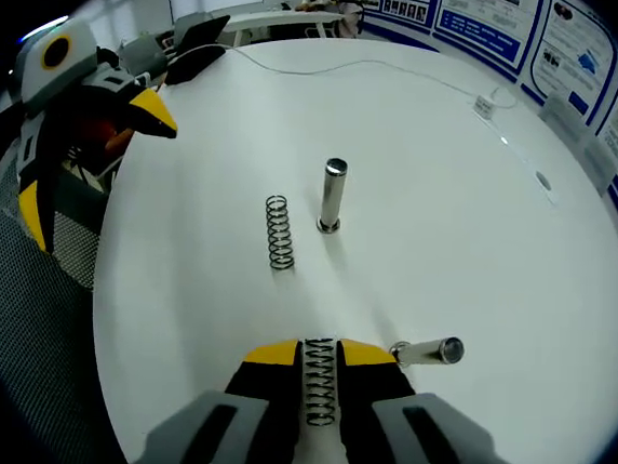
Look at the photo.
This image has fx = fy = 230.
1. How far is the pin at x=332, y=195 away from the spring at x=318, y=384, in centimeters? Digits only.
11.2
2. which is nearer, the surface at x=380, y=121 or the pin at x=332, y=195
pin at x=332, y=195
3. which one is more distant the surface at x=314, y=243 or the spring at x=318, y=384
surface at x=314, y=243
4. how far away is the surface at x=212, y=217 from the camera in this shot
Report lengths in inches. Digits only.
6.5
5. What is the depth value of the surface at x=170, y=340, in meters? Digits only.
0.118
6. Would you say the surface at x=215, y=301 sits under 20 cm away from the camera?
Yes.
